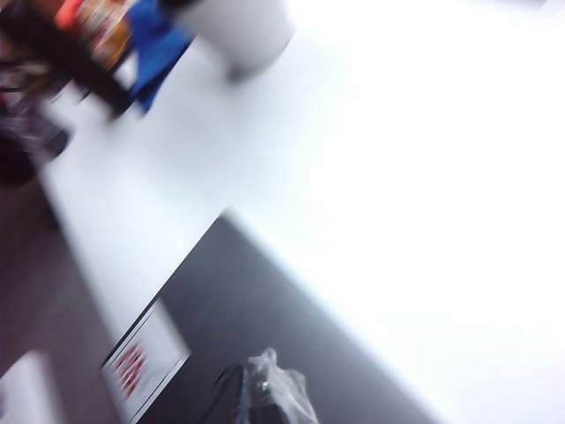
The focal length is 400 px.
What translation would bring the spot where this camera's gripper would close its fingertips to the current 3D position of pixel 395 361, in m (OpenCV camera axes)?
(0.098, 0.088, 0.238)

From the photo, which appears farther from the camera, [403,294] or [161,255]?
[161,255]

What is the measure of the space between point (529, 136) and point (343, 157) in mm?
176

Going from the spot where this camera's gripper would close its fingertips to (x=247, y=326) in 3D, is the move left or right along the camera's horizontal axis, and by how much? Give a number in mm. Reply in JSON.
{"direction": "left", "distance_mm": 32}

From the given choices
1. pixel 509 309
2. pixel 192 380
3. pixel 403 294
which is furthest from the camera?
pixel 192 380

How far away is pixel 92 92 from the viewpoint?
695mm

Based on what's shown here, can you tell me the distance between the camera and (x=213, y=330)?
42.4cm

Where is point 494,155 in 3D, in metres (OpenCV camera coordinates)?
(0.186, -0.049, 0.363)

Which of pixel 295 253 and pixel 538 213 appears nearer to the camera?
pixel 538 213

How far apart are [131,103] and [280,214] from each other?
44.5 centimetres

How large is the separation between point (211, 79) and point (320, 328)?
0.446 meters

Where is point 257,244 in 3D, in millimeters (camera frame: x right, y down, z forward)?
(-34, 38, 453)

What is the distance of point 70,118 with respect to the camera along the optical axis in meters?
0.864

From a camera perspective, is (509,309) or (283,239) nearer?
(509,309)

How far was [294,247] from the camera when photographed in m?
0.431

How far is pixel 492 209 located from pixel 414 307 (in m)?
0.107

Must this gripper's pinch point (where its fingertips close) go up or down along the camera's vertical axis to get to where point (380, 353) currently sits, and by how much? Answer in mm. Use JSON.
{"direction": "down", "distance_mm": 84}

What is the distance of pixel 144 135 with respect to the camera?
0.679 m

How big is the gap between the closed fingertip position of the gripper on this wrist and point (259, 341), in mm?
310

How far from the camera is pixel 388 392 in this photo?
0.321 metres

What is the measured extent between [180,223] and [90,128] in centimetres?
39.4

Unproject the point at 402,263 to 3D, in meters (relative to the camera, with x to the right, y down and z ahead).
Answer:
(0.105, 0.049, 0.368)

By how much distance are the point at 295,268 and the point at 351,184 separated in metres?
0.108

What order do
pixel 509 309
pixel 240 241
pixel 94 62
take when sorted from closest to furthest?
pixel 509 309
pixel 240 241
pixel 94 62

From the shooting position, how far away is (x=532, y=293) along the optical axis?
1.011 ft

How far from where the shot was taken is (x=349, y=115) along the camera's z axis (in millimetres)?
467

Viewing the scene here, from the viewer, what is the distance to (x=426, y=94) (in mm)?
423
